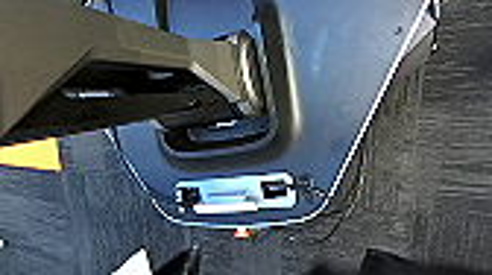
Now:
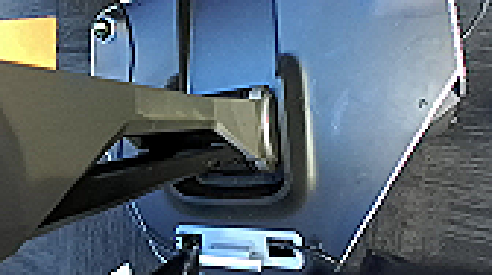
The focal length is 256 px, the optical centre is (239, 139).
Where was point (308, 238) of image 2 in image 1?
[299, 176]
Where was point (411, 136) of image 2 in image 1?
[390, 62]
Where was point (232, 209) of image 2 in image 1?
[225, 159]
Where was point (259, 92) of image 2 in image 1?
[235, 36]
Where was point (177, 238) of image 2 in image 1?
[177, 193]
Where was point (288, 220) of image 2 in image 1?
[278, 162]
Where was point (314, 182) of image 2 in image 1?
[300, 124]
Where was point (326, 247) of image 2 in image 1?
[316, 182]
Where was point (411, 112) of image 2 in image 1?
[388, 41]
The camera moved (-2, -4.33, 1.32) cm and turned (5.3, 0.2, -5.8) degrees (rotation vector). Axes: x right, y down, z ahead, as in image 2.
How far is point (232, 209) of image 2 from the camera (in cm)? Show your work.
Same point in image 1: (225, 159)
Lens distortion: small
Without the rotation = (225, 159) rotated by (-5.3, -0.2, 5.8) degrees = (221, 181)
Shift in y = 181 - 209 = -28 px
Pixels from centre = 181 - 139 = 42 px
Depth = (focal length * move down - pixels from centre * move ahead) / shift = (256 * (-4.33) - 42 * 1.32) / (-28) = (-1108.48 - 55.44) / (-28) = -1163.92 / (-28) = 41.6 cm
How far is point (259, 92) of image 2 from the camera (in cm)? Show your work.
Same point in image 1: (235, 36)
Lens distortion: small
Without the rotation = (235, 36) rotated by (-5.3, -0.2, 5.8) degrees = (243, 63)
Shift in y = 63 - 92 = -29 px
Pixels from centre = 63 - 139 = -76 px
Depth = (focal length * move down - pixels from centre * move ahead) / shift = (256 * (-4.33) - (-76) * 1.32) / (-29) = (-1108.48 - (-100.32)) / (-29) = -1008.16 / (-29) = 34.8 cm
